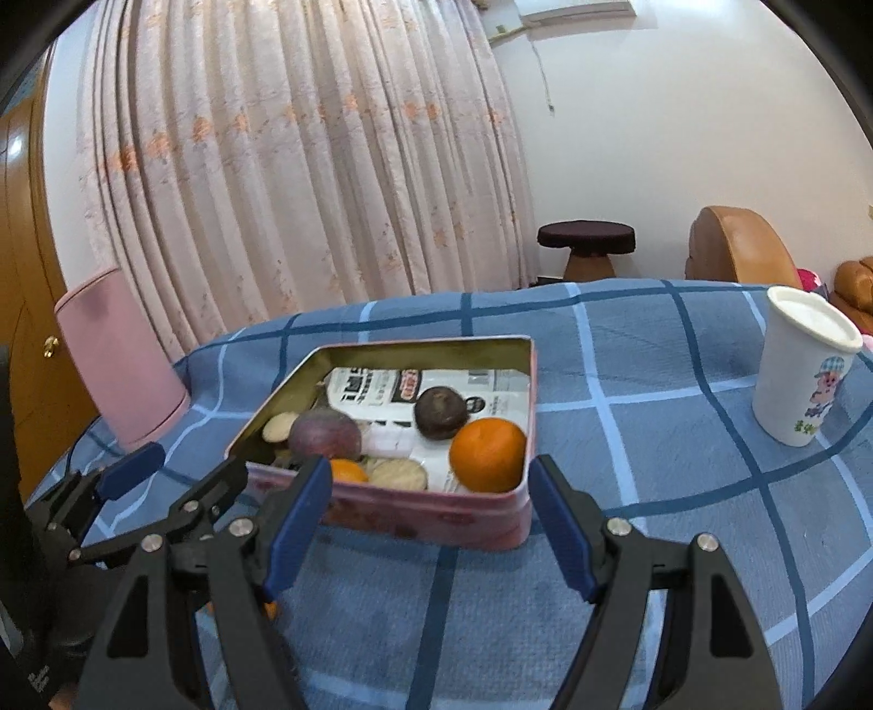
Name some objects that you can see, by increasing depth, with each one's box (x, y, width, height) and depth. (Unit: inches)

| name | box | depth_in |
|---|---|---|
| pink rectangular box | [226, 335, 310, 216] | 5.7 |
| orange fruit | [449, 418, 78, 75] | 6.9 |
| beige round food | [370, 459, 57, 32] | 7.1 |
| orange fruit | [330, 459, 39, 24] | 7.4 |
| purple round fruit | [288, 407, 74, 53] | 8.2 |
| dark brown round fruit | [414, 386, 55, 54] | 9.2 |
| beige round food | [262, 412, 36, 32] | 9.4 |
| newspaper | [326, 368, 204, 125] | 11.4 |
| dark round stool | [537, 220, 98, 62] | 63.7 |

